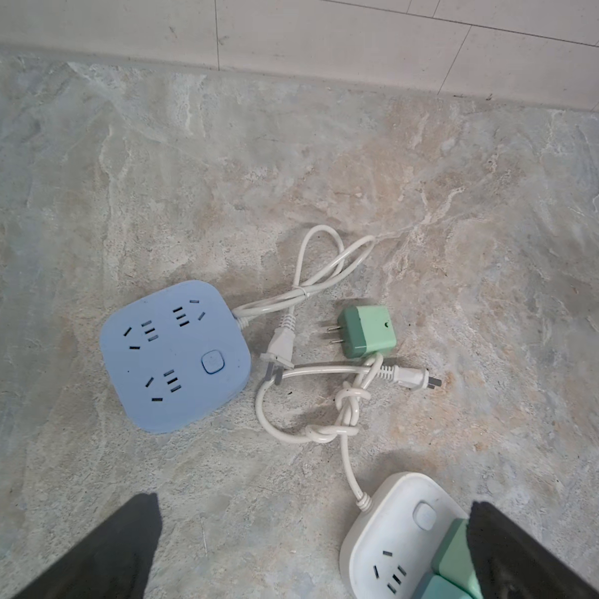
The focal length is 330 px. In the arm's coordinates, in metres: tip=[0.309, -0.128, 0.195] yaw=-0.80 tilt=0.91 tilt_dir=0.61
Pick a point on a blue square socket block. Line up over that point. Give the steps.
Blue square socket block: at (173, 357)
Going straight down, the gripper lands at: (262, 495)
Error right in the picture ~ -0.076 m
Error up in the picture ~ 0.090 m
Picture right, in the arm's axes = (cos(yaw), sin(yaw)) = (cos(-0.80), sin(-0.80)) = (0.697, -0.717)
Picture up, in the arm's axes = (-sin(yaw), cos(yaw)) = (0.717, 0.697)
Move = error right * picture right + error up * picture up = -0.076 * (0.697, -0.717) + 0.090 * (0.717, 0.697) = (0.012, 0.117) m
New position = tip + move = (0.309, -0.128) + (0.012, 0.117) = (0.321, -0.011) m
Length of the move = sqrt(0.012**2 + 0.117**2) = 0.118 m
Lined up before moving (within 0.02 m)? 0.118 >= 0.02, so no
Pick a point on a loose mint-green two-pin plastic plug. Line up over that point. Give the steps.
Loose mint-green two-pin plastic plug: at (368, 331)
Going straight down, the gripper lands at: (262, 495)
Error right in the picture ~ 0.085 m
Error up in the picture ~ 0.122 m
Picture right, in the arm's axes = (cos(yaw), sin(yaw)) = (cos(-0.80), sin(-0.80)) = (0.697, -0.717)
Picture up, in the arm's axes = (-sin(yaw), cos(yaw)) = (0.717, 0.697)
Move = error right * picture right + error up * picture up = 0.085 * (0.697, -0.717) + 0.122 * (0.717, 0.697) = (0.147, 0.024) m
New position = tip + move = (0.309, -0.128) + (0.147, 0.024) = (0.456, -0.104) m
Length of the move = sqrt(0.147**2 + 0.024**2) = 0.149 m
Lined up before moving (within 0.02 m)? 0.149 >= 0.02, so no
